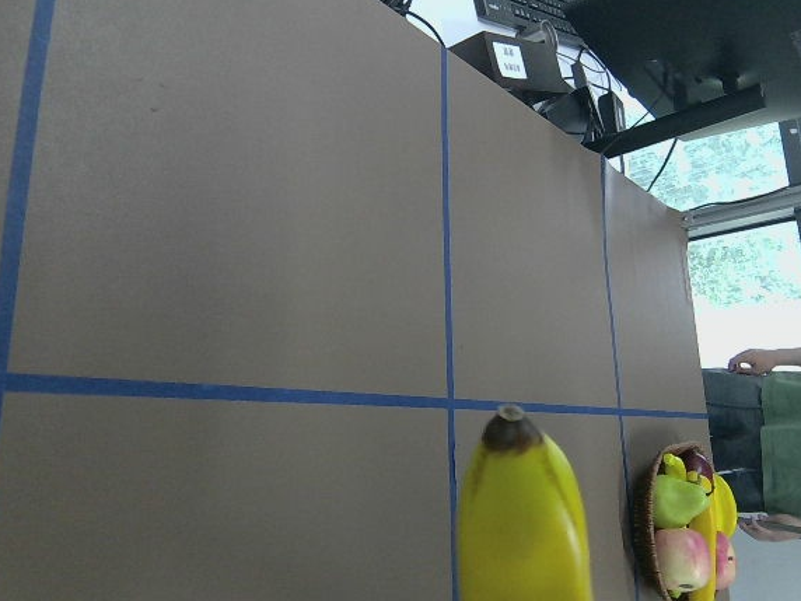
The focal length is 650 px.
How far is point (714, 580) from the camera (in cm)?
90.3
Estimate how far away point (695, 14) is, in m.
0.938
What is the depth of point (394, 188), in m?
0.632
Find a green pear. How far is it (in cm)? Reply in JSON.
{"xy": [679, 499], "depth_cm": 88.1}
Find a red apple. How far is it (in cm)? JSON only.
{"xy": [682, 551], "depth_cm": 85.1}
